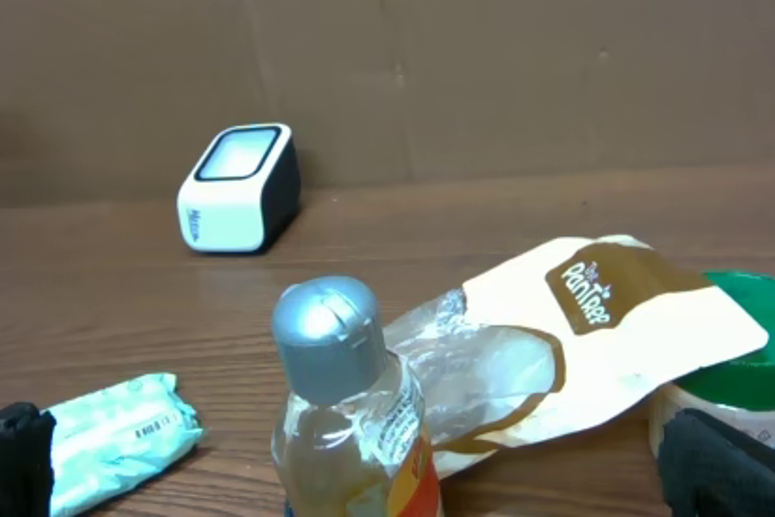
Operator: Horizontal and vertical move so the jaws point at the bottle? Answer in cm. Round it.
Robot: left: 1, down: 6
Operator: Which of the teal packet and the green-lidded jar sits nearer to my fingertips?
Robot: green-lidded jar
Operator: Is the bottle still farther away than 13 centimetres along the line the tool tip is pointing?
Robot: No
